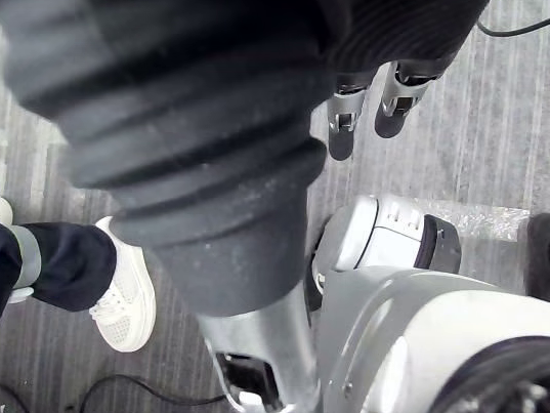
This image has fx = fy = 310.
(1) Could you figure out which of the spot at (70, 204) and the spot at (244, 173) is farther away?
Solution: the spot at (70, 204)
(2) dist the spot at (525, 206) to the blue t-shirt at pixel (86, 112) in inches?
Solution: no blue t-shirt in this image
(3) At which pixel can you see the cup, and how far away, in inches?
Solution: not in frame
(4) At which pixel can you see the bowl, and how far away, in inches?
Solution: not in frame
(5) Give a pixel on the floor, and its distance along the optical axis in inches.
Solution: (517, 122), 22.9 in
(6) The spot at (387, 46) or the spot at (509, 124), which one's closer?
Solution: the spot at (387, 46)
